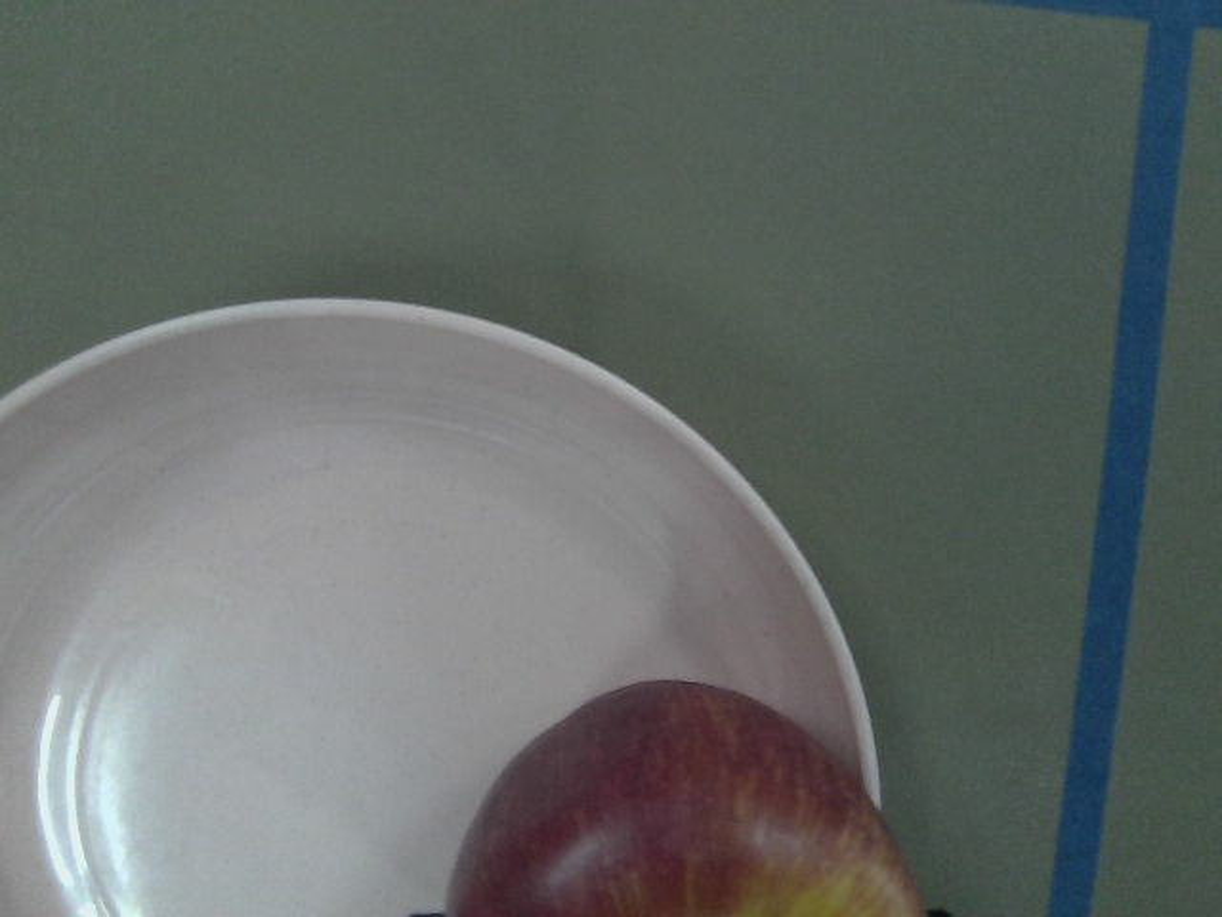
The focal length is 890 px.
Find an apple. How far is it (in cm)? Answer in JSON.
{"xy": [688, 810], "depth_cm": 13.7}
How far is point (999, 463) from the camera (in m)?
0.193
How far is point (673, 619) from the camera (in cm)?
18.6
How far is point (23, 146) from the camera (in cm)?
18.0
